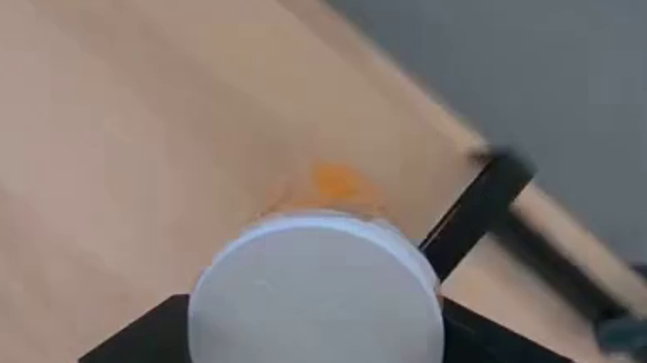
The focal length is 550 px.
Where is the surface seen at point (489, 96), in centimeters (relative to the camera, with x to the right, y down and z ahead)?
(34.4, -17.5, 121.2)

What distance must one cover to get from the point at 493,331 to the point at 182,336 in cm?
5.0

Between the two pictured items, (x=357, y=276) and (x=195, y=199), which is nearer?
(x=357, y=276)

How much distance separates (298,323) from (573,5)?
1.298 meters

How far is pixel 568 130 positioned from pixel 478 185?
1149 millimetres

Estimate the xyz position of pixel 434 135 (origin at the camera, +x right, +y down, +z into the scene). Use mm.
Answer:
(39, -16, 205)

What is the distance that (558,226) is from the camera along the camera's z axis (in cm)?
35.0

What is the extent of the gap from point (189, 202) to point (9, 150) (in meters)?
0.071

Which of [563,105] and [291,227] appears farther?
[563,105]

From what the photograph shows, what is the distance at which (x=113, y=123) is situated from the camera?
197 mm

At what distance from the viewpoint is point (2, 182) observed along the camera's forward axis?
0.194 meters

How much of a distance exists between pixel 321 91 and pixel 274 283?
120mm

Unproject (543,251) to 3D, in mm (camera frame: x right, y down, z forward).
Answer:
(132, 43, 344)

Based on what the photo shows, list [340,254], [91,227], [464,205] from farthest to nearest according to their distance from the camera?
[91,227] → [464,205] → [340,254]

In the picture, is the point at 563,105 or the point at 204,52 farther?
the point at 563,105

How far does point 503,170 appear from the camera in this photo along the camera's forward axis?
0.577 feet

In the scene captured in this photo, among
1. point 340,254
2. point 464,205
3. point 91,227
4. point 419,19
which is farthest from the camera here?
point 419,19

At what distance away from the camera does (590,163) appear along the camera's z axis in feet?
4.029

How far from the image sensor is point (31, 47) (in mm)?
194

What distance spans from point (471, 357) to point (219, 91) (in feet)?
0.466

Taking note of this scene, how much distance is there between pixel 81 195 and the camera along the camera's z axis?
0.196 meters

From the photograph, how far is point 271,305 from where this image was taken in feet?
0.308

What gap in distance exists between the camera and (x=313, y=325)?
9.4cm
